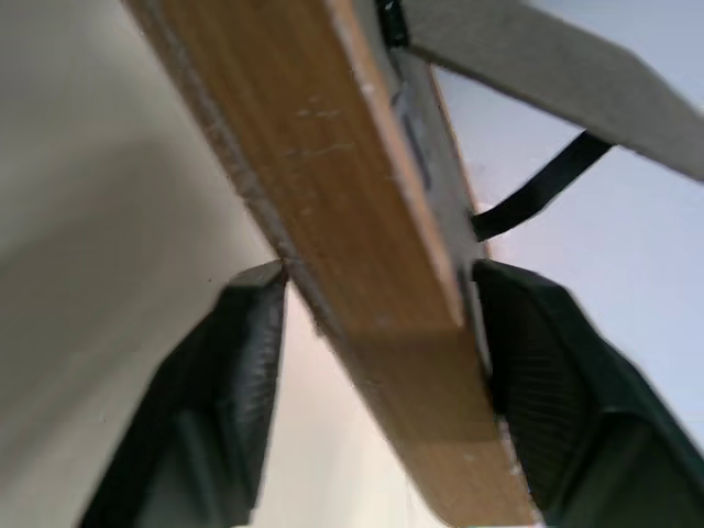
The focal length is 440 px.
[request] In this picture, how far from the camera is the spot at 393,177?
[reply] Maybe 66 millimeters.
[request] I need to know which of the spot at 323,80 and the spot at 461,385 is farther from the camera.
[reply] That would be the spot at 461,385.
[request] So how far away from us is the spot at 371,134 in this picture?
[reply] 63 millimeters from the camera.
[request] Tell me the distance from the camera to the spot at 558,316.
[reply] I'd say 68 millimeters.
[request] What's the camera depth reading for the spot at 174,30?
[reply] About 64 millimeters from the camera.
